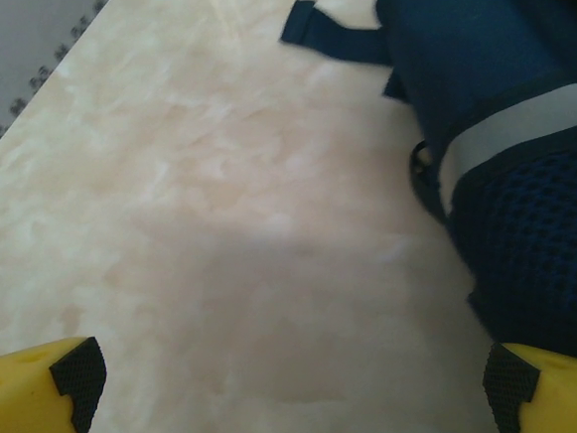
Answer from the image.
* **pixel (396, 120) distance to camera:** 19.5 cm
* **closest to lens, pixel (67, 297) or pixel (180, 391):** pixel (180, 391)
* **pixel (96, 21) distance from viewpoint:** 28.0 cm
